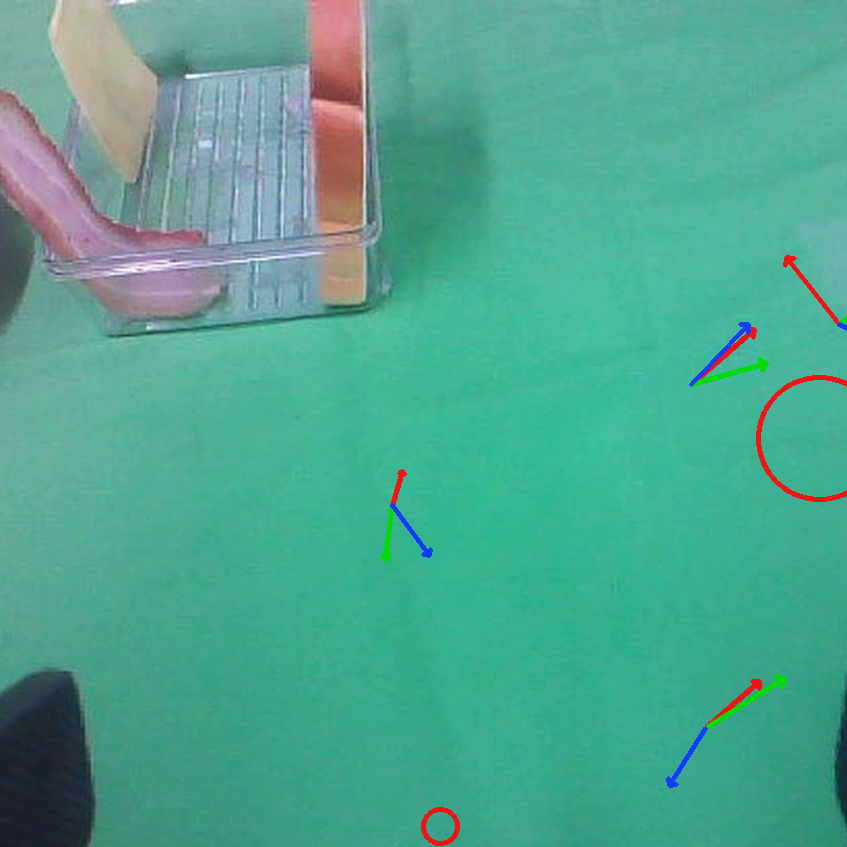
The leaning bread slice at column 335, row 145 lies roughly 28.6 centimetres from the fingertips.
